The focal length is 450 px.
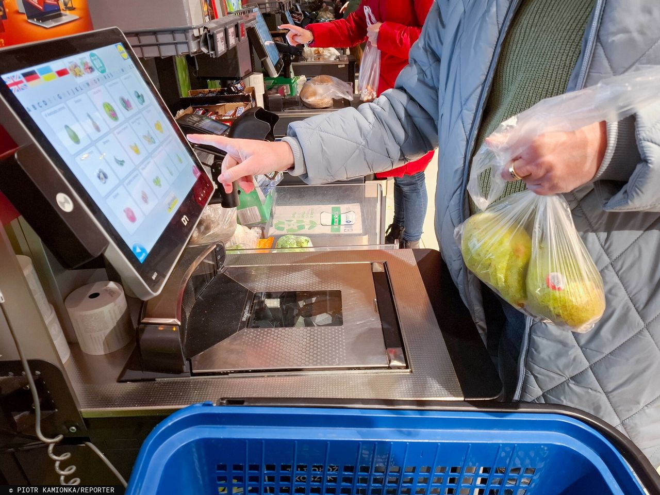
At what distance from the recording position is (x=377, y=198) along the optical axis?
175 centimetres

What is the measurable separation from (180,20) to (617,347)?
3.78ft

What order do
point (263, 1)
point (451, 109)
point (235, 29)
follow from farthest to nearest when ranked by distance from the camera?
point (263, 1) > point (235, 29) > point (451, 109)

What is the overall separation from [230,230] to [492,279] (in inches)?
28.7

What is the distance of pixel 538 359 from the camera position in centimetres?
78

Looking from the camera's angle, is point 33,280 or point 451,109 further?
point 451,109

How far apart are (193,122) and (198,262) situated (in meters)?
0.61

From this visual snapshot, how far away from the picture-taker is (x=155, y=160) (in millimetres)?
786

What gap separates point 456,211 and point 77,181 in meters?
0.66

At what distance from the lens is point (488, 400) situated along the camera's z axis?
701mm

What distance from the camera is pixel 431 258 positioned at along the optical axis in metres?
1.09

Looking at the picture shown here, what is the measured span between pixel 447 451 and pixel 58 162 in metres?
0.63

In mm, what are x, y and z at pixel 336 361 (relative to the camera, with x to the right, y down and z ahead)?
(11, 196, 777)

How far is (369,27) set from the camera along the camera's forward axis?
7.38 ft

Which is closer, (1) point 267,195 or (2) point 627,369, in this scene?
(2) point 627,369

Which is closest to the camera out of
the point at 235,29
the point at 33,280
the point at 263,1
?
the point at 33,280

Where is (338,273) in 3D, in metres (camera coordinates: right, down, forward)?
(0.02, 0.06, 1.03)

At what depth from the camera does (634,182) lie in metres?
0.55

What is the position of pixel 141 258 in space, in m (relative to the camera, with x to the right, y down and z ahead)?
(-0.27, 0.02, 0.65)

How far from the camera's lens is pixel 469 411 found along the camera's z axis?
0.65 m

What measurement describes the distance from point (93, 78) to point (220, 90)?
1.43 metres

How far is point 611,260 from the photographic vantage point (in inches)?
27.3

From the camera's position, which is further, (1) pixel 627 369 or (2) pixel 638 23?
(1) pixel 627 369
